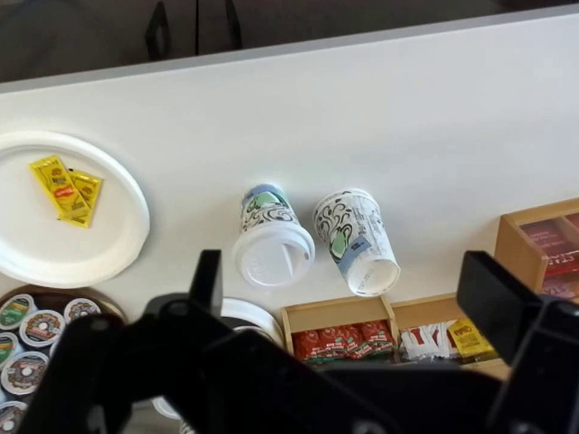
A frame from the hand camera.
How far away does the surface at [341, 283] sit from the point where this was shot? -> 27.0 inches.
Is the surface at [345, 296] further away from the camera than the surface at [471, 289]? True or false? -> True.
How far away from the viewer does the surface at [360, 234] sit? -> 20.5 inches.
